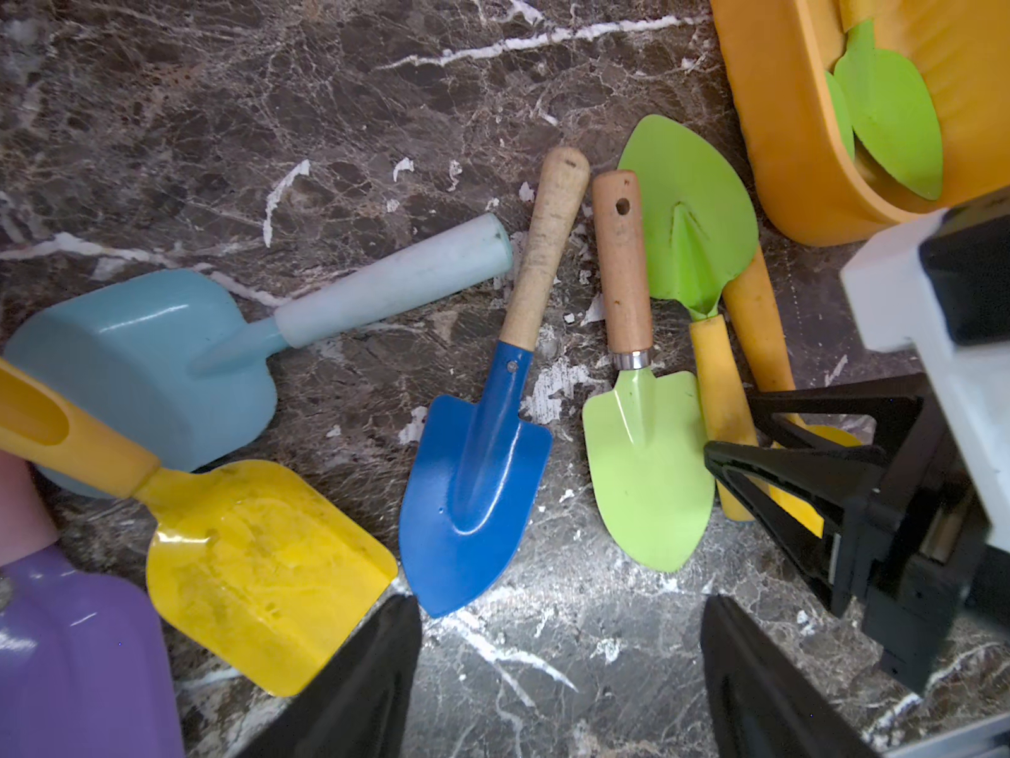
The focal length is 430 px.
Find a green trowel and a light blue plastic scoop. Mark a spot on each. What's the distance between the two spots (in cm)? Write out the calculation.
Green trowel: pixel (646, 438), depth ≈ 22.4 cm
Light blue plastic scoop: pixel (150, 348), depth ≈ 17.1 cm
Offset in the image plane ≈ 21.5 cm
Depth offset = 22.4 - 17.1 = 5.3 cm
Distance = √(offset in the image plane² + depth offset²) = √(21.5² + 5.3²) = 22.1 cm
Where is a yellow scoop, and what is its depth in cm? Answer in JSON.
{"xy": [267, 575], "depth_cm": 18.4}
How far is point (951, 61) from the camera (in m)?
0.263
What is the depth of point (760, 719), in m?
0.074
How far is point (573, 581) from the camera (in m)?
0.217
